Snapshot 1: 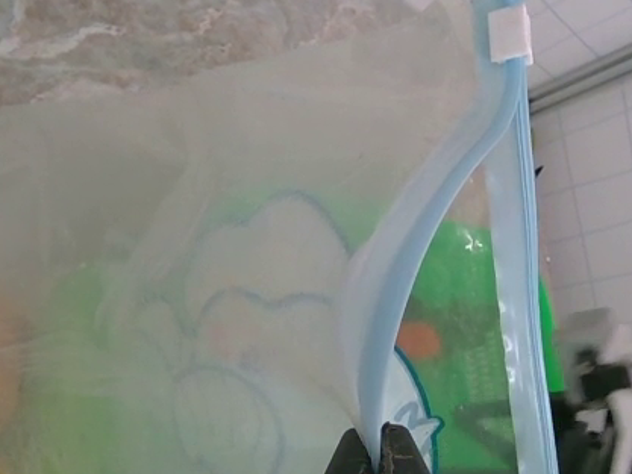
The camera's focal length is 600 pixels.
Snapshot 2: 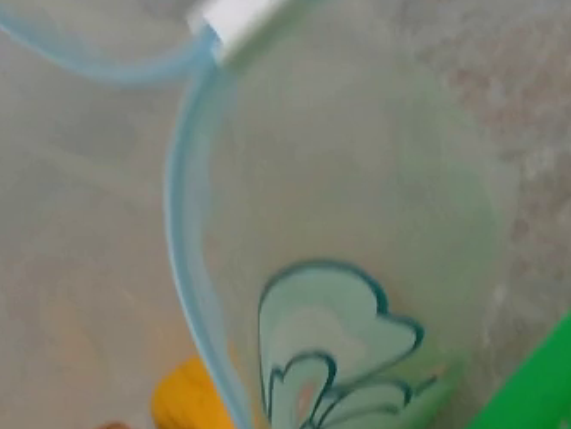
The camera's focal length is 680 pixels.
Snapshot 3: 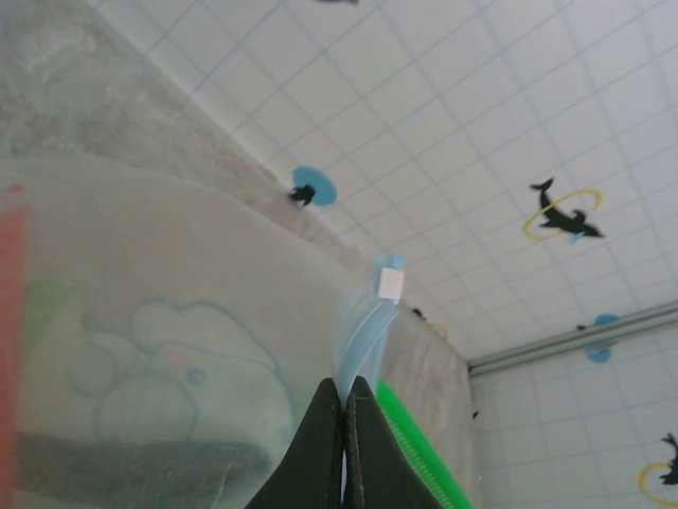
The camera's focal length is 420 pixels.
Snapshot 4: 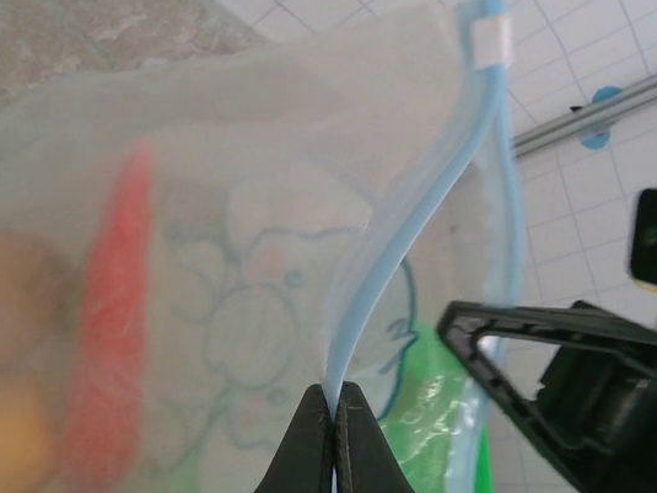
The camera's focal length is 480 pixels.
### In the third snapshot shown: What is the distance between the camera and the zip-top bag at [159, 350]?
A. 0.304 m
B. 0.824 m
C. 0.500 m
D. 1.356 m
A

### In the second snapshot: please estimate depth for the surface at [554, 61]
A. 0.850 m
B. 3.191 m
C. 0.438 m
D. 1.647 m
C

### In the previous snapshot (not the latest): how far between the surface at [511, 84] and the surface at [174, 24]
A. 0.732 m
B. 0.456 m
B

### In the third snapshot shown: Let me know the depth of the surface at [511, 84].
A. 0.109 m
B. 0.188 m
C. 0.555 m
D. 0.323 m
C

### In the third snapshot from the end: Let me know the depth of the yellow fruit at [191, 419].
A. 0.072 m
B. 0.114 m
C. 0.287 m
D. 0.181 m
C

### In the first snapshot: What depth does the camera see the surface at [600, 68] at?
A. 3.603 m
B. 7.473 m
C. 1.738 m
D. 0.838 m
D

